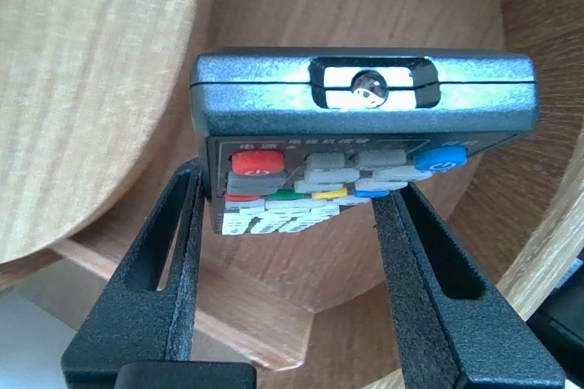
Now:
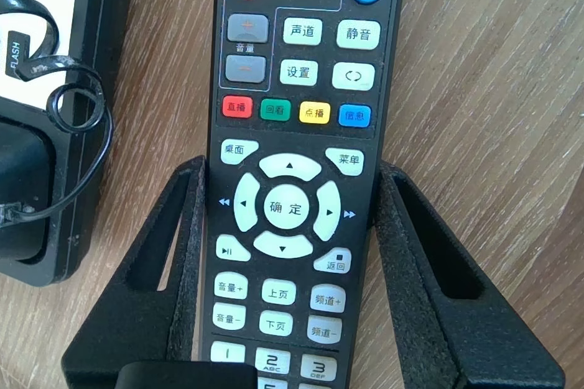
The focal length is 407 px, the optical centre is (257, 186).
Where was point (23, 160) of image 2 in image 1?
out of view
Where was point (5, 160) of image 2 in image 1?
out of view
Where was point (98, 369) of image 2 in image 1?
on the gripper
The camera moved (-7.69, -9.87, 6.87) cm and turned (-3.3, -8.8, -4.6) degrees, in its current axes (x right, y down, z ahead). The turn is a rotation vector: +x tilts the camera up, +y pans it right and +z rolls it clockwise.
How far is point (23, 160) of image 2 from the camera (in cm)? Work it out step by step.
Same point in image 1: out of view, so can't triangulate
Depth ~ 13.5 cm
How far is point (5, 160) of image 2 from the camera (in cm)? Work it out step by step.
Same point in image 1: out of view, so can't triangulate
Depth ~ 13.0 cm
